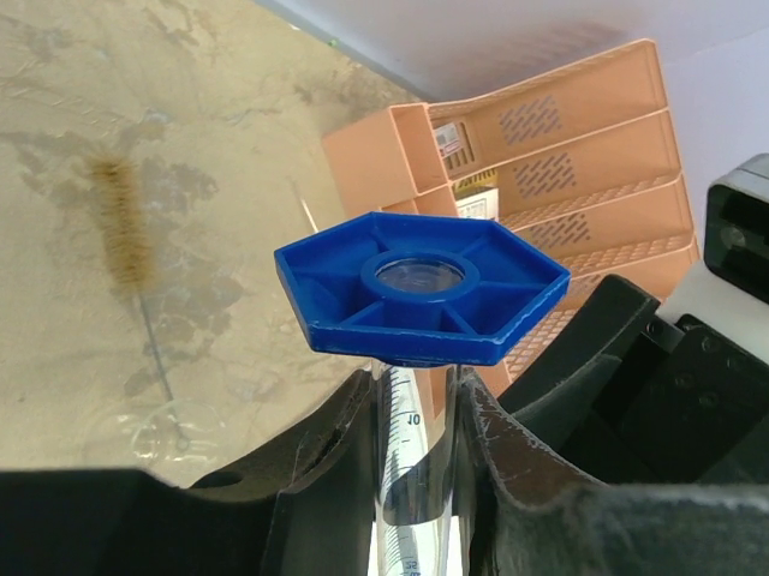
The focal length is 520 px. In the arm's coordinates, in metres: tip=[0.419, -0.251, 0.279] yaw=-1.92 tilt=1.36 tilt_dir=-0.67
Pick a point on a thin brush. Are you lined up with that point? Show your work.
Thin brush: at (109, 168)
Spot straight below the gripper: (44, 429)
Error right in the picture ~ -0.005 m, ignoring height (the point only appears right of the landing spot because of the viewpoint)
Error up in the picture ~ 0.166 m
Picture right, in the arm's axes = (cos(yaw), sin(yaw)) = (cos(-1.92), sin(-1.92)) = (-0.342, -0.940)
Picture up, in the arm's axes = (-sin(yaw), cos(yaw)) = (0.940, -0.342)
Move = error right * picture right + error up * picture up = -0.005 * (-0.342, -0.940) + 0.166 * (0.940, -0.342) = (0.158, -0.052) m
New position = tip + move = (0.419, -0.251) + (0.158, -0.052) = (0.577, -0.303) m
Distance to move = sqrt(0.158**2 + (-0.052)**2) = 0.166 m
Lined up (within 0.02 m)? 0.166 >= 0.02, so no
